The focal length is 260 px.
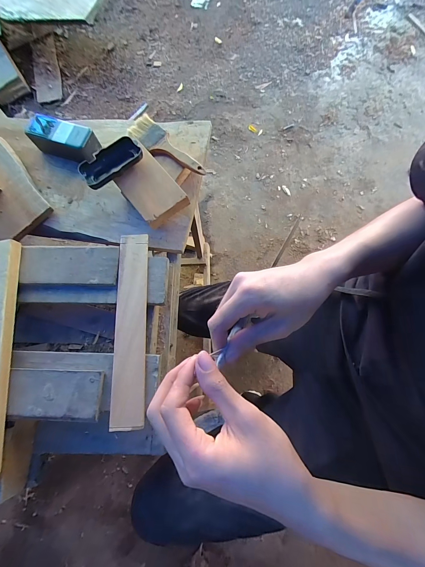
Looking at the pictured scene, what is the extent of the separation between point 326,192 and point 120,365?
1.23 metres

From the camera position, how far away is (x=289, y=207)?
1.22 metres

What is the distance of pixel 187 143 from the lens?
0.55m

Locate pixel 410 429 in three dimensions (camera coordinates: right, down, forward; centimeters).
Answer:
(25.2, 18.5, 33.0)

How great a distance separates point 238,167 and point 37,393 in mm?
1238

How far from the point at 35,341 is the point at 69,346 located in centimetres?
6.1

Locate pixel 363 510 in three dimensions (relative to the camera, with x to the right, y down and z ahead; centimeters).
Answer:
(12.8, 19.3, 22.0)

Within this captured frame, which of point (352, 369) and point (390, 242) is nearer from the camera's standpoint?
point (390, 242)

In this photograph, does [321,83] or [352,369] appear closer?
[352,369]

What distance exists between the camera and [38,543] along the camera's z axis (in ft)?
2.81

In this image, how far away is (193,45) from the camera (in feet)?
4.80

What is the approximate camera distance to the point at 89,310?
46.6cm

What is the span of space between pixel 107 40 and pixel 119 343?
6.063 ft

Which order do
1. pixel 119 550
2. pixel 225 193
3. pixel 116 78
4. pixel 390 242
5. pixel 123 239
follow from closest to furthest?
pixel 390 242, pixel 123 239, pixel 119 550, pixel 225 193, pixel 116 78

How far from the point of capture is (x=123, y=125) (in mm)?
553

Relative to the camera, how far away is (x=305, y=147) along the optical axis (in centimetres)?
131.5

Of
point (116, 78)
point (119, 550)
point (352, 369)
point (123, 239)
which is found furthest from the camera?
point (116, 78)

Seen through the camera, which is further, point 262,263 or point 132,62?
point 132,62

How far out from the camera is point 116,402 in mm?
363

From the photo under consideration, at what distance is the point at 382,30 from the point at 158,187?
6.342 ft

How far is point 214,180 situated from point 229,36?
95.4 centimetres

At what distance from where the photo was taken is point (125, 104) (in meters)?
1.35

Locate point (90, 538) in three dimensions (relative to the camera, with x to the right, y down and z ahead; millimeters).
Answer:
(-409, 854, 868)
